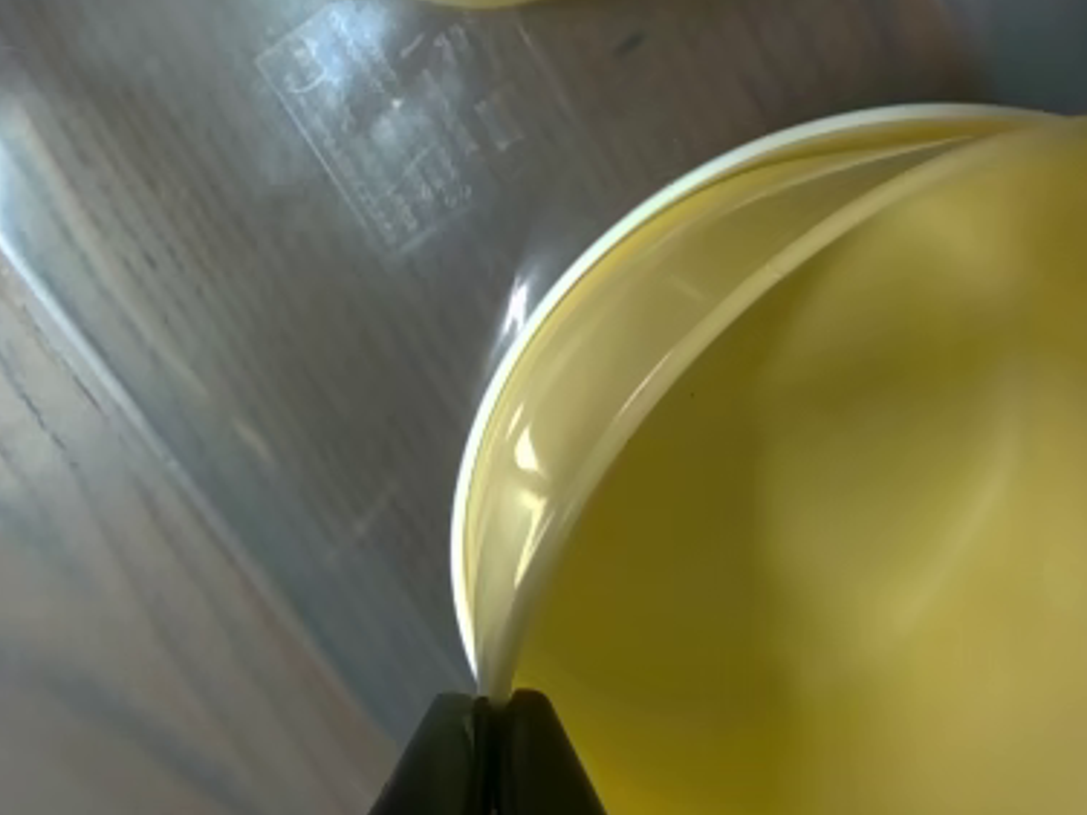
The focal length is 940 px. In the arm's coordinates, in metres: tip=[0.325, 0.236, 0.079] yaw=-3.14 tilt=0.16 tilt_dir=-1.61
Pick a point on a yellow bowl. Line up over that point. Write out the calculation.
Yellow bowl: pixel (935, 585)
Spot straight below the gripper: (478, 486)
Offset right in the image ≈ 0.081 m
Offset up in the image ≈ -0.012 m
Image right, in the arm's axes = (cos(yaw), sin(yaw)) = (cos(-3.14), sin(-3.14)) = (-1.000, -0.002)
Image up, in the arm's axes = (-sin(yaw), cos(yaw)) = (0.002, -1.000)
Move = offset right * image right + offset up * image up = 0.081 * (-1.000, -0.002) + (-0.012) * (0.002, -1.000) = (-0.081, 0.012) m
New position = tip + move = (0.325, 0.236) + (-0.081, 0.012) = (0.244, 0.248) m
Length of the move = sqrt((-0.081)^2 + 0.012^2) = 0.082 m
Lined up before the move (within 0.02 m)? 0.082 >= 0.02, so no
